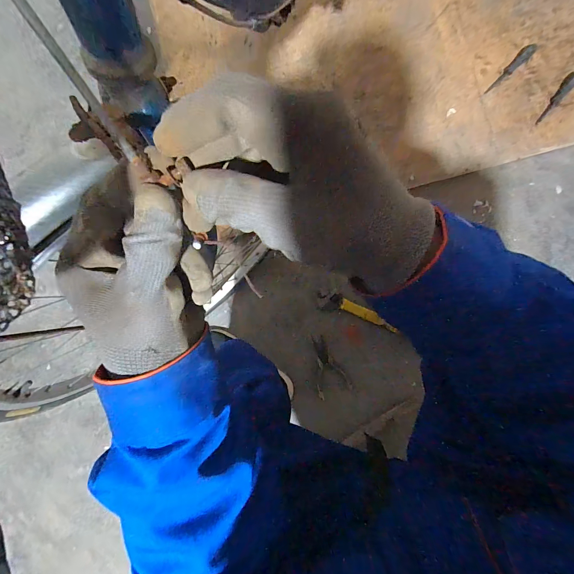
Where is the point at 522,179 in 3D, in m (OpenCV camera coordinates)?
(0.559, -0.255, 0.715)

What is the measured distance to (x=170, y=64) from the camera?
81.9 centimetres

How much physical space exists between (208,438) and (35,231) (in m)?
0.188

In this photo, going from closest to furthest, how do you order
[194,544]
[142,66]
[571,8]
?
[142,66]
[194,544]
[571,8]

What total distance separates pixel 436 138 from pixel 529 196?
0.842ft

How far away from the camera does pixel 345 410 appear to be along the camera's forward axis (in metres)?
0.755

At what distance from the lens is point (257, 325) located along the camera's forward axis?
79.6cm

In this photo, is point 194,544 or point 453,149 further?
point 453,149

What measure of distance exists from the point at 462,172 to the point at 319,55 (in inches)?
18.67

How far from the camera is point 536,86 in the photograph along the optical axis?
2.259 feet

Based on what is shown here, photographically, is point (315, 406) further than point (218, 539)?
Yes

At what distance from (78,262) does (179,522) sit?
189 mm

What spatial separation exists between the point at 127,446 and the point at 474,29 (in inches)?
41.84

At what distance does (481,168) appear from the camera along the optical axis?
0.715m

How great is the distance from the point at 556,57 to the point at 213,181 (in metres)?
0.999

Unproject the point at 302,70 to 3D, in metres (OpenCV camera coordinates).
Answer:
(0.041, -0.574, 0.797)

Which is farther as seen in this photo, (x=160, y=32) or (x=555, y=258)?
(x=160, y=32)

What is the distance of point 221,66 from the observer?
30.72 inches

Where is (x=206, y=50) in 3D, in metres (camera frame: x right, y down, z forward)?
(-0.216, -0.634, 0.807)

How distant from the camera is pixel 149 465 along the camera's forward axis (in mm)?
195

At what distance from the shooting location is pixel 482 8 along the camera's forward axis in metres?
0.736

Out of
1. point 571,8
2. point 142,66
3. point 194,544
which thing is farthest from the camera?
point 571,8

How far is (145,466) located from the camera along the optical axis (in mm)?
195
